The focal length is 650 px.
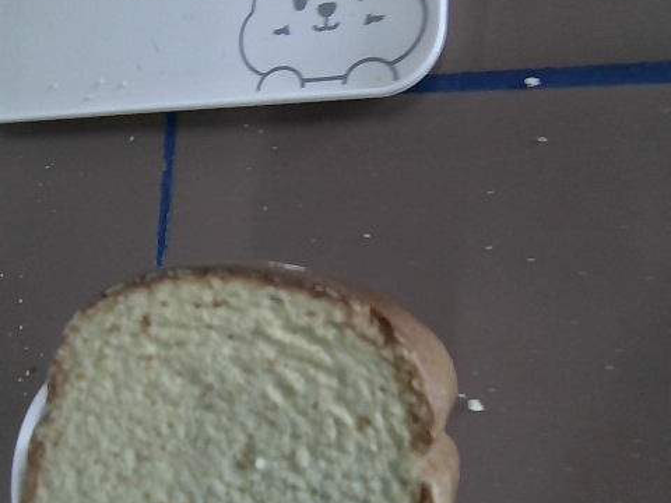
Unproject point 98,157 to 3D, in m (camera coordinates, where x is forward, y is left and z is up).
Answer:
(0.438, 0.161, 0.064)

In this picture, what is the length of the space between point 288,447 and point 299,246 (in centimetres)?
22.0

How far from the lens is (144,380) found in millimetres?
168

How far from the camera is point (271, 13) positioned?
37.9 cm

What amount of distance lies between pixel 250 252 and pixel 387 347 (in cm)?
24.0

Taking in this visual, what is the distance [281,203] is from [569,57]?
0.168 m

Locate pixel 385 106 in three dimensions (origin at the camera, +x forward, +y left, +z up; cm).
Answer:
(34.7, -2.6, 7.7)

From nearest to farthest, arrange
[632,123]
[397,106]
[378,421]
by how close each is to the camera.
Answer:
[378,421] → [632,123] → [397,106]

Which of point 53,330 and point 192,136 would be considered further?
point 53,330

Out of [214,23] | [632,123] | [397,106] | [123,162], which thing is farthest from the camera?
[123,162]

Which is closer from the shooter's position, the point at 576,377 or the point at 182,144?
the point at 576,377

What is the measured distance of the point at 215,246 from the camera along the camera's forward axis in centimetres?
39.2

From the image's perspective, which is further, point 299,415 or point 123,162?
point 123,162

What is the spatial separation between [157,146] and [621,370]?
29.9 cm

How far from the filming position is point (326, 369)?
0.153 m

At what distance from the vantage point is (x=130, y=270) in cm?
42.2

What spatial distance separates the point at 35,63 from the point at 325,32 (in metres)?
0.237

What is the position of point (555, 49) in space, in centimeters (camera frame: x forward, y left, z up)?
(31.0, -10.4, 9.6)

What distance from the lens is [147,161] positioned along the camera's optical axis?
41.9cm

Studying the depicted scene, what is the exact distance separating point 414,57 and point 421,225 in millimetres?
87

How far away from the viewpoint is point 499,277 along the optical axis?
31.6 centimetres

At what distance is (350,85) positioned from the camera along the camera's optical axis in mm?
355

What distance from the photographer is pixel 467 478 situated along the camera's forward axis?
0.319 m
